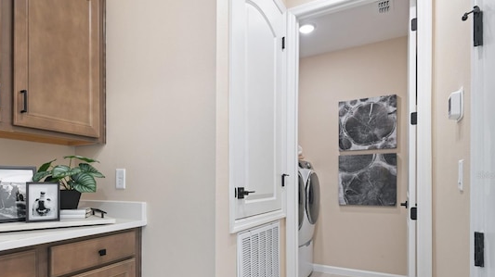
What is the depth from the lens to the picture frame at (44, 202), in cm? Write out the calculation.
Edge pixels: (42, 182), (42, 221)
Actual span across the line of sight ~ 19.0 cm
Apparent span = 221 - 182 = 39 px
Focal length ~ 310 px
Depth = focal length * actual span / apparent span = 310 * 19.0 / 39 = 151.0 cm
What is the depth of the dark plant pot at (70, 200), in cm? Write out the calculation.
Edge pixels: (59, 196), (81, 196)
Actual span across the line of sight ~ 11.2 cm
Apparent span = 81 - 59 = 22 px
Depth = focal length * actual span / apparent span = 310 * 11.2 / 22 = 157.8 cm
